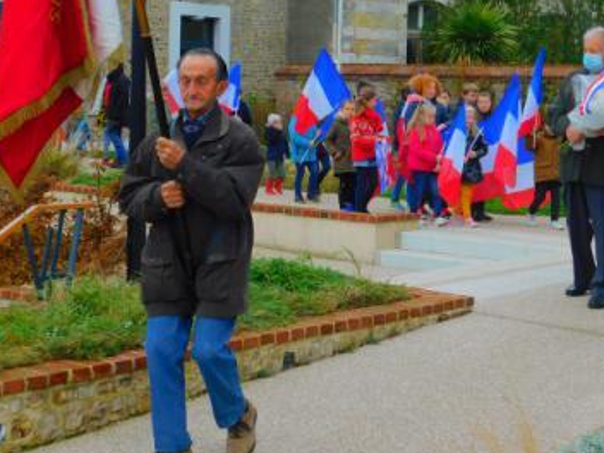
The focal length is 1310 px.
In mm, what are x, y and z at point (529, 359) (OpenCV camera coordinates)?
(1390, 814, 7936)

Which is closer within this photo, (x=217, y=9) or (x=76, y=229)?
(x=76, y=229)

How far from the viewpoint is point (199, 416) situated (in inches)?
270

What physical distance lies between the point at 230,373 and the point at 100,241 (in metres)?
6.17

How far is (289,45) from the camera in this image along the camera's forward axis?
104 feet

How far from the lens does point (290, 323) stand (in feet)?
26.2

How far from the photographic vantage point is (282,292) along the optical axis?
28.3 ft

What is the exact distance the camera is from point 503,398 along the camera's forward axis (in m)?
7.03

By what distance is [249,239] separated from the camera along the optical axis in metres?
5.78

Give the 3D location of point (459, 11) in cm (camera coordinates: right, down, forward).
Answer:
(342, -469, 2828)

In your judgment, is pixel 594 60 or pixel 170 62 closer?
pixel 594 60

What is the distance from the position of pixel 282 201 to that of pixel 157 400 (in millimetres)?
11897

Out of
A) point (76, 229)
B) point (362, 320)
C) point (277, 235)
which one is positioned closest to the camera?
point (362, 320)

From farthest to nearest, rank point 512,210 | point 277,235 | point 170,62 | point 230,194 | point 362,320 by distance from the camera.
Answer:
point 170,62 > point 512,210 > point 277,235 > point 362,320 > point 230,194

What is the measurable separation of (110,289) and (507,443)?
2950 millimetres

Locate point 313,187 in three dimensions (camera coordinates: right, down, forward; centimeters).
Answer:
(15, -51, 1741)

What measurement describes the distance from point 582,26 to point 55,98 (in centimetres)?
2448

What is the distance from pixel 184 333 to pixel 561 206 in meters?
13.4

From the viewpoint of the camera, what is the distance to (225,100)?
17.6 meters

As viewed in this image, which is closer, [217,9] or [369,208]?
[369,208]

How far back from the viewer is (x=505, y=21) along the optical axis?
95.5 ft

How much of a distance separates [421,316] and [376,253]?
484 centimetres

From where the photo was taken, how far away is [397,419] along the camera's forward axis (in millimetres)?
6710
